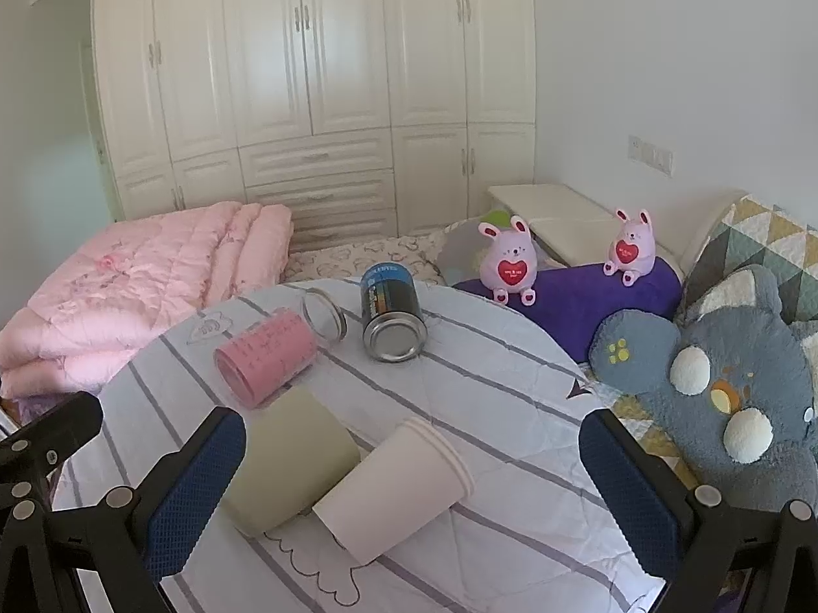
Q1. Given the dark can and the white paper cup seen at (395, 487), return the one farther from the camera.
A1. The dark can

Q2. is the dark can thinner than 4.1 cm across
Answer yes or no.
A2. No

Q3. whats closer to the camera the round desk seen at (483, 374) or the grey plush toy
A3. The round desk

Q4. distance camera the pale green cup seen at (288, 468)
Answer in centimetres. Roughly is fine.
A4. 25 cm

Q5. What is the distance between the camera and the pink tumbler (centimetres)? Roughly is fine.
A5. 36 cm

